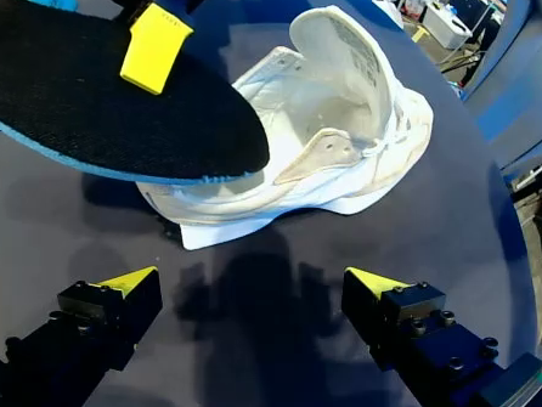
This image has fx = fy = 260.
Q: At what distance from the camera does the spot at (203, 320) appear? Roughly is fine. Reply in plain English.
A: 21 centimetres from the camera.
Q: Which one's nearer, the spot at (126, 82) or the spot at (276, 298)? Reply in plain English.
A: Should be the spot at (126, 82).
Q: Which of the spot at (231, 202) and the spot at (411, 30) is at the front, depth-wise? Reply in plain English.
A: The closer one is the spot at (231, 202).
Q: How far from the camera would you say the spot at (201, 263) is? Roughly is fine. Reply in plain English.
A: Estimated at 22 centimetres.
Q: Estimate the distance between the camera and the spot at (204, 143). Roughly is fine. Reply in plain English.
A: It's 11 centimetres away.
